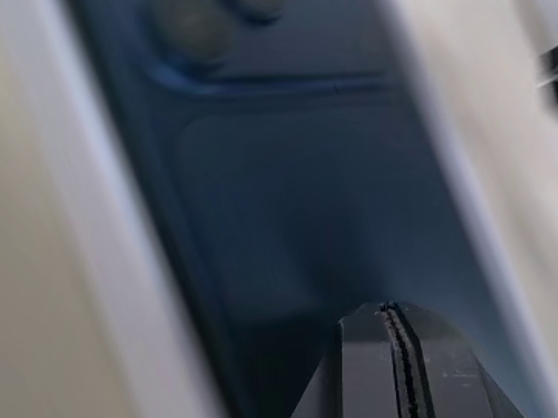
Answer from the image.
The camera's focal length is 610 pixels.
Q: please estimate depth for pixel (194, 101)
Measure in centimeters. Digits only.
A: 10.9
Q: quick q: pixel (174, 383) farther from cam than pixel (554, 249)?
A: No
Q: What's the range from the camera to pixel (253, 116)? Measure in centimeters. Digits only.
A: 11.6
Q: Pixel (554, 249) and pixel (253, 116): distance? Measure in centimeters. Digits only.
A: 15.1
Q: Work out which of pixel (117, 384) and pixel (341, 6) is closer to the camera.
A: pixel (117, 384)
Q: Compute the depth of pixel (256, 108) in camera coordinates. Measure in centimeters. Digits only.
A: 11.7
